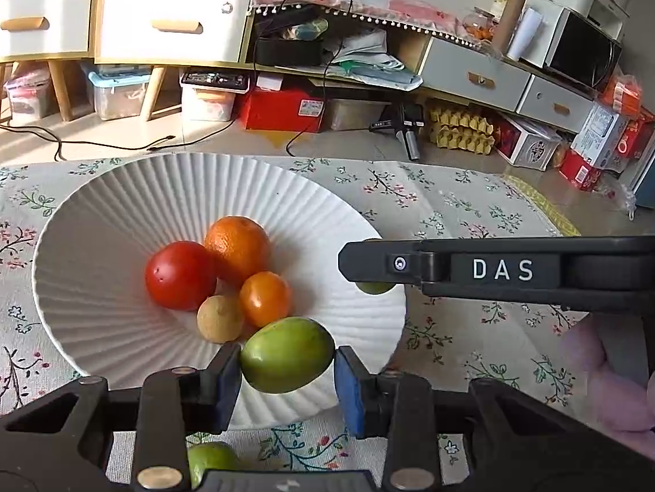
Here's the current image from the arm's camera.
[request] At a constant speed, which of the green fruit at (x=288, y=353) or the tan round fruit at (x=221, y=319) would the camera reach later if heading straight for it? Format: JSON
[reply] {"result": "the tan round fruit"}
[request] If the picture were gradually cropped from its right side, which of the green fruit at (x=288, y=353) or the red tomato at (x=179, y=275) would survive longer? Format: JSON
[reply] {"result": "the red tomato"}
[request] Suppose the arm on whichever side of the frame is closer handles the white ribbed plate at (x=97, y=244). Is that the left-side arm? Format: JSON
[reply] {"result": "yes"}
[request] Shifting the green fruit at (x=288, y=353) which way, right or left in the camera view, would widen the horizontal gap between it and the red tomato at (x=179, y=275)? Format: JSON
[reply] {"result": "right"}
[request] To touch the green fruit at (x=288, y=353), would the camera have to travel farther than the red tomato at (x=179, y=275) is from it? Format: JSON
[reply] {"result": "no"}
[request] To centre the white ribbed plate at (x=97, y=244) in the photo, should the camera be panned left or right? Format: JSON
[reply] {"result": "left"}
